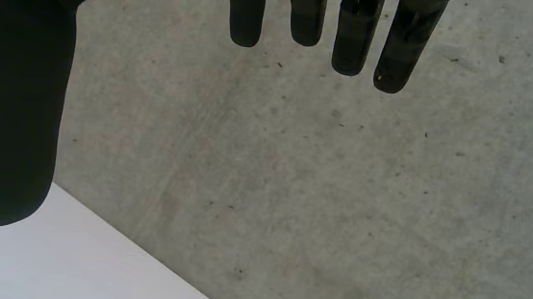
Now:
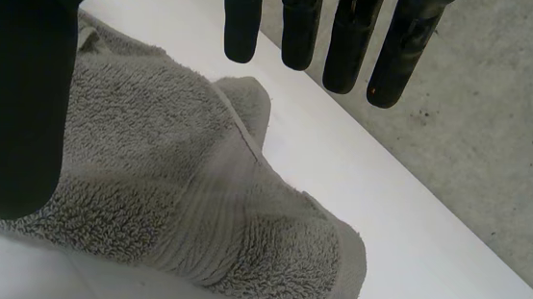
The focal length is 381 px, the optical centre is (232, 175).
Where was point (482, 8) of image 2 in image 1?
[258, 190]
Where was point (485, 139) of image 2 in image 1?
[285, 286]
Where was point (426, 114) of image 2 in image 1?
[240, 271]
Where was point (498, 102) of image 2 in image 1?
[286, 257]
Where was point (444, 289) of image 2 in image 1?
out of view
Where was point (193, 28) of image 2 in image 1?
[20, 241]
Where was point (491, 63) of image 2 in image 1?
[274, 229]
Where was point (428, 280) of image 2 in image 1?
out of view
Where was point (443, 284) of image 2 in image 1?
out of view
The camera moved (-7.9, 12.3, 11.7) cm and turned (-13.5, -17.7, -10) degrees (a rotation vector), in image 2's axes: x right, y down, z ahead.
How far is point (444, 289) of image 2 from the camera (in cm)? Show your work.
In image 1: out of view, so can't triangulate
Depth by eye ≈ 34.5 cm
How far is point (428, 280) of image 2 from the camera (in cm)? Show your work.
In image 1: out of view, so can't triangulate
Depth by eye ≈ 33.7 cm
